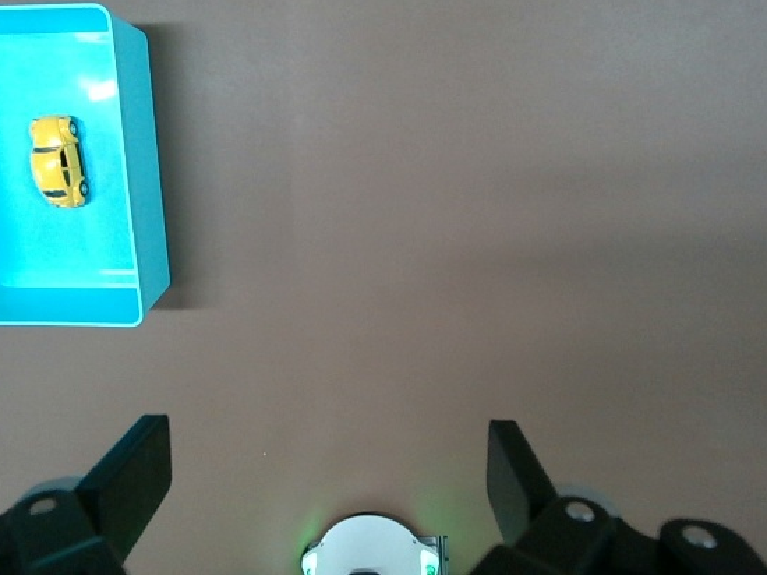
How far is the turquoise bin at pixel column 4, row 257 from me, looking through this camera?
The camera is separated from the turquoise bin at pixel column 4, row 257 by 26.3 in.
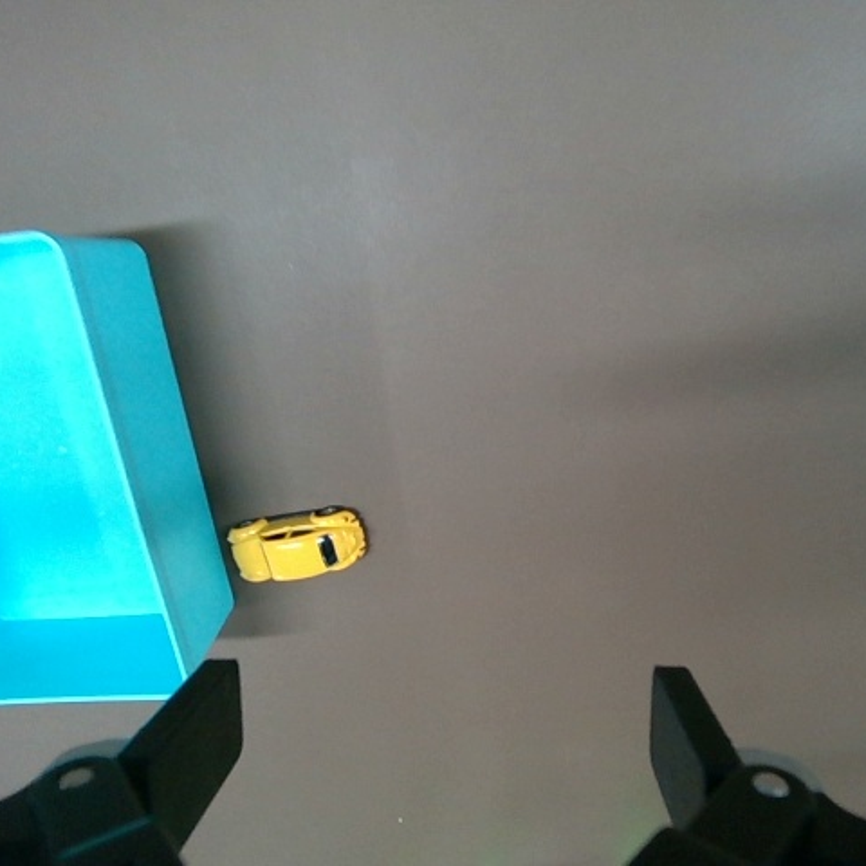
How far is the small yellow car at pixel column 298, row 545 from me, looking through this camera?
The camera is separated from the small yellow car at pixel column 298, row 545 by 20.5 in.
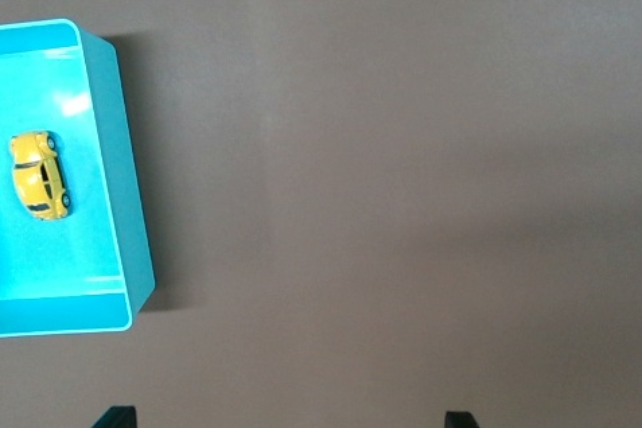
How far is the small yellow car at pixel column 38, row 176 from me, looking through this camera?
The camera is separated from the small yellow car at pixel column 38, row 176 by 23.4 in.
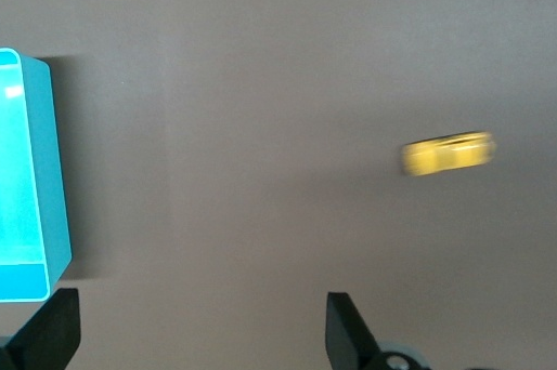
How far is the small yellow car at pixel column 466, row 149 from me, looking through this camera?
The camera is separated from the small yellow car at pixel column 466, row 149 by 23.2 in.
